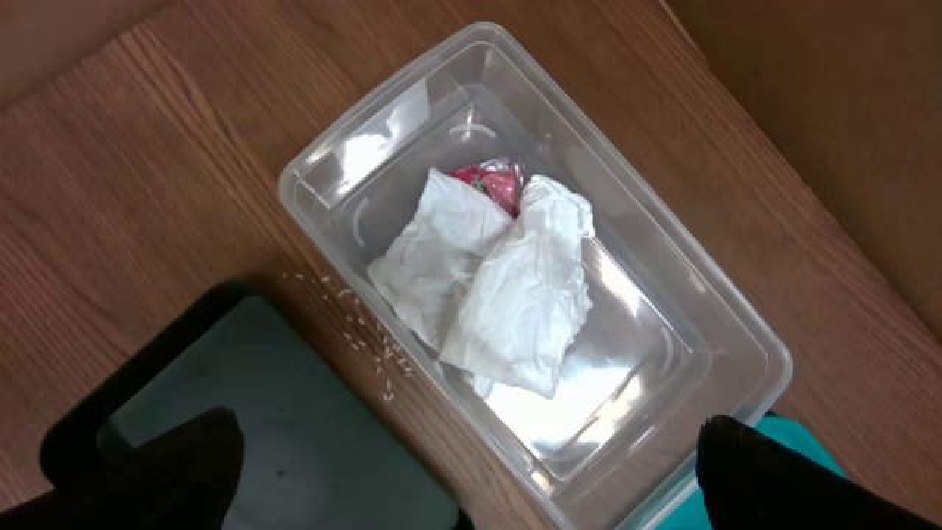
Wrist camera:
Query: The red wrapper — left of the gripper or not?
Result: No
Query: how far is the red wrapper in front of gripper along the direction its pointing
Use mm. Digits only.
Result: 310
